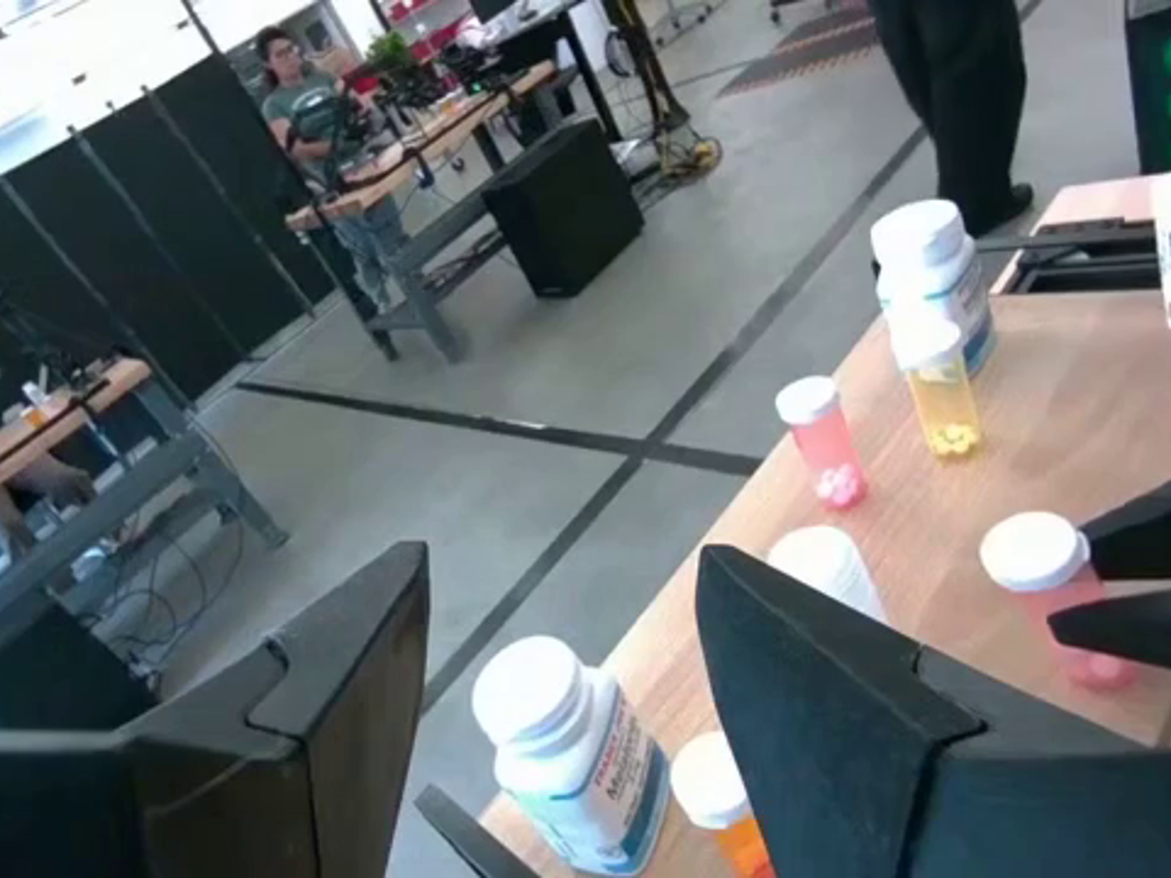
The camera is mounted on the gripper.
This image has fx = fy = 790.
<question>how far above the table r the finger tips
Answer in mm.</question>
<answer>193</answer>
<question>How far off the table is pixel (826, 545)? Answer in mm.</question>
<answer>61</answer>
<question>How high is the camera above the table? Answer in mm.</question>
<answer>258</answer>
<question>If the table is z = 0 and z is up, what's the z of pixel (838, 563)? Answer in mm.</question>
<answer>57</answer>
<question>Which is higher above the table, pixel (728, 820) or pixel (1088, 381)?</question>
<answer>pixel (728, 820)</answer>
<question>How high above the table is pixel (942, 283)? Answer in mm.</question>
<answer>59</answer>
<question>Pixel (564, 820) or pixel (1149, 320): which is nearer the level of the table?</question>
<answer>pixel (1149, 320)</answer>
